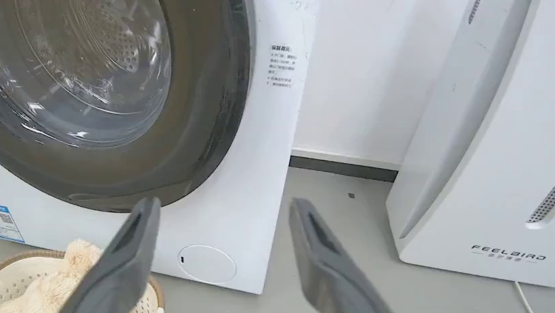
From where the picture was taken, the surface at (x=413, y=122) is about 97 cm away.
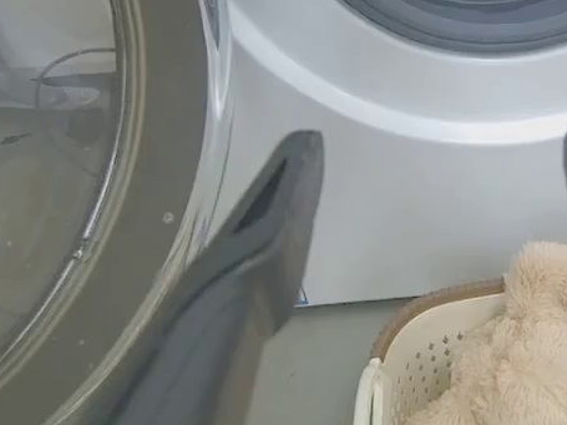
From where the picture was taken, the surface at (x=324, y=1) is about 46 cm away.
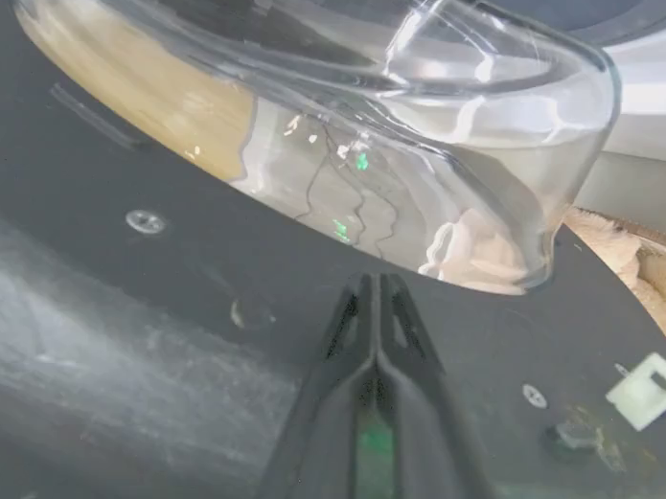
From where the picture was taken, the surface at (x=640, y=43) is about 27 cm away.
